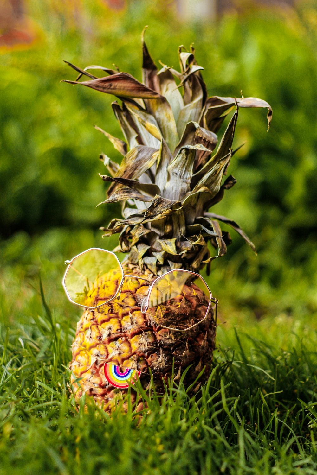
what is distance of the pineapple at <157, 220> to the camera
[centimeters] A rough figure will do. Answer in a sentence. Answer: The pineapple at <157, 220> appears at a camera distance of 54 centimeters.
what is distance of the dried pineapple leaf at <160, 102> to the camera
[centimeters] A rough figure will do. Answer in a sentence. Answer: The dried pineapple leaf at <160, 102> appears at a camera distance of 55 centimeters.
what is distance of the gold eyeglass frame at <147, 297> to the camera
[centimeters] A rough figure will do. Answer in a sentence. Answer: The gold eyeglass frame at <147, 297> appears at a camera distance of 52 centimeters.
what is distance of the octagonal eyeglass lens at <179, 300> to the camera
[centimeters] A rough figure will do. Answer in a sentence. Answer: The octagonal eyeglass lens at <179, 300> appears at a camera distance of 53 centimeters.
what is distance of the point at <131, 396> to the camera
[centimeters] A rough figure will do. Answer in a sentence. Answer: The point at <131, 396> appears at a camera distance of 53 centimeters.
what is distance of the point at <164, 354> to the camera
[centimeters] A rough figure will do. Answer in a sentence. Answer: The point at <164, 354> appears at a camera distance of 52 centimeters.
